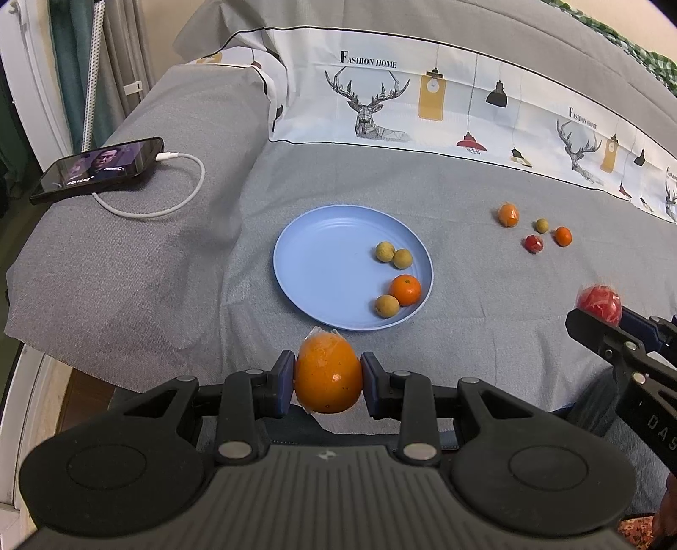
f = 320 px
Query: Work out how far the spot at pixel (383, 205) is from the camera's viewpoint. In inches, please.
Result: 19.4 inches
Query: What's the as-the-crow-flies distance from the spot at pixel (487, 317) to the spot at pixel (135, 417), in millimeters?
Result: 403 millimeters
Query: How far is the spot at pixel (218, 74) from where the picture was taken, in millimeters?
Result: 414 millimeters
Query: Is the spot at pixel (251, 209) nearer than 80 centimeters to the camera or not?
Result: Yes
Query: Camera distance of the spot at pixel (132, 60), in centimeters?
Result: 59.8 centimeters
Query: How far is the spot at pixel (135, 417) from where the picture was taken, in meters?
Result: 0.064 meters
